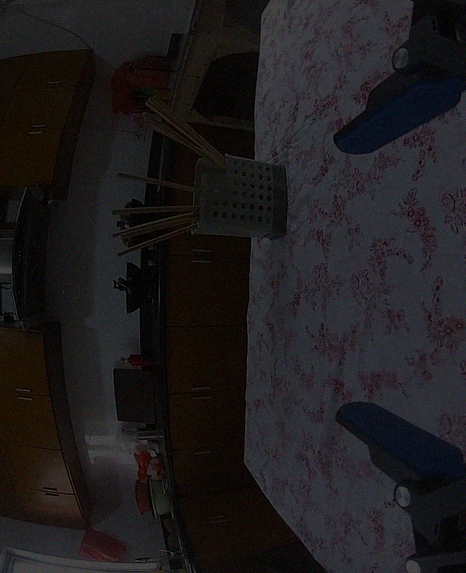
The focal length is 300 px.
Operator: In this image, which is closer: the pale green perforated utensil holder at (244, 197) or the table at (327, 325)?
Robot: The table
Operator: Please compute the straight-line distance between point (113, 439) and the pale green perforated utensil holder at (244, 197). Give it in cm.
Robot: 229.4 centimetres
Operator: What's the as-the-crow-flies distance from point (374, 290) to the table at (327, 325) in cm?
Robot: 9.4 centimetres
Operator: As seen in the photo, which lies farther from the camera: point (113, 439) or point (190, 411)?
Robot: Point (113, 439)
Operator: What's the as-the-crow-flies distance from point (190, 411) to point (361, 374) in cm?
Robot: 151.6 centimetres
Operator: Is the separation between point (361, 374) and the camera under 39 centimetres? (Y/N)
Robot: Y
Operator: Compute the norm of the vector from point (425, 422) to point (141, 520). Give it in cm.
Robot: 265.4 centimetres
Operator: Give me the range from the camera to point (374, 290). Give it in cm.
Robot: 28.2 centimetres
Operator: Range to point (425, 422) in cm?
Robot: 20.3 centimetres
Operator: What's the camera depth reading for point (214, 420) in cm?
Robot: 166.1 centimetres
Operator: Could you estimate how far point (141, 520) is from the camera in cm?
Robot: 187.5 centimetres
